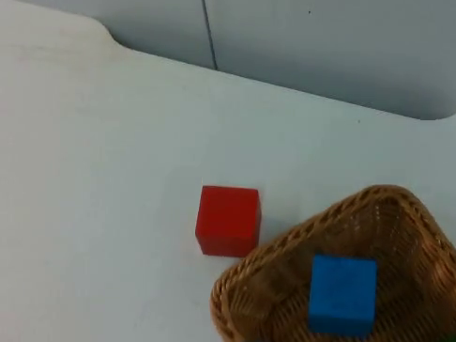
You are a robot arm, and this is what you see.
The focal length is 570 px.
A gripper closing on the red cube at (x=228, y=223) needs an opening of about 5 centimeters.
